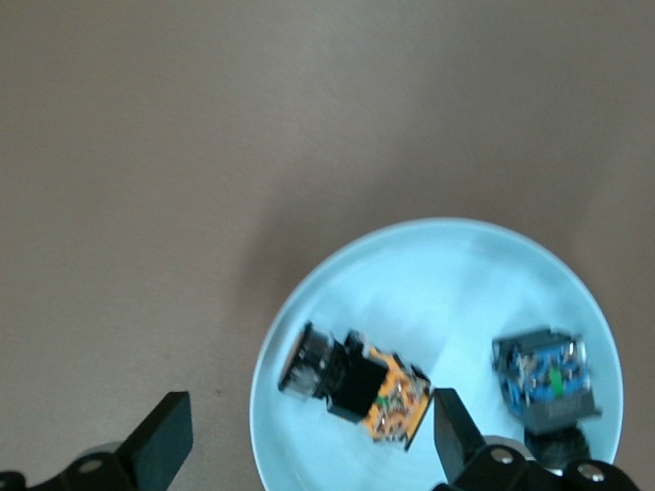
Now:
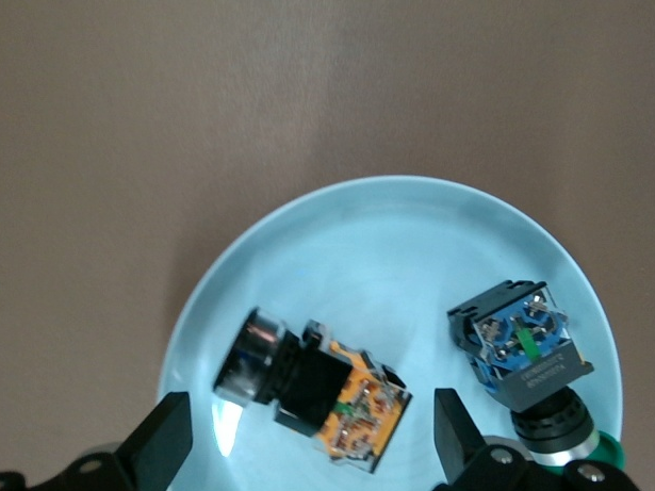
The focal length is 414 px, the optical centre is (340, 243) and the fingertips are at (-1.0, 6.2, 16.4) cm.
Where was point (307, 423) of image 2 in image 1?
[354, 413]
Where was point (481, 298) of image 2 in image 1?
[526, 338]
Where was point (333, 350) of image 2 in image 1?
[372, 355]
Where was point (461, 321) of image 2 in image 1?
[506, 351]
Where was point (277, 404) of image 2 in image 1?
[329, 398]
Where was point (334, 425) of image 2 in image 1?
[376, 414]
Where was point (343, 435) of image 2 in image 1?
[382, 421]
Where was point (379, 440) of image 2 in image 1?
[411, 425]
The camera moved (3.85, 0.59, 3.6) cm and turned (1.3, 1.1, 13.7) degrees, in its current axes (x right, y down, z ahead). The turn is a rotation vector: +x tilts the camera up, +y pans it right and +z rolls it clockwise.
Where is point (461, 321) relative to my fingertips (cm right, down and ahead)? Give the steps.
Same point in image 1: (506, 351)
Lens distortion: small
Corrected for the turn = (506, 351) rotated by (-1.3, -1.1, -13.7) degrees = (520, 319)
Shift in x = 520 − 461 = 59 px
Pixels from centre = 520 − 340 = 180 px
Depth = (focal length × move right − pixels from centre × move ahead) / shift = (414 × 3.85 − 180 × 3.6) / 59 = (1593.9 − 648) / 59 = 945.9 / 59 = 16.0 cm
Right of the camera = (x − centre x) × depth / focal length = (461 − 340) × 16.0 / 414 = 4.7 cm
Down from the camera = (y − centre y) × depth / focal length = (321 − 243) × 16.0 / 414 = 3.0 cm
Offset = (right, down, depth) − fingertips = (4.7, 3.0, 16.0) − (-1.0, 6.2, 16.4) = (5.7, -3.2, -0.4) cm
Would closing now pinch that exact spot? no
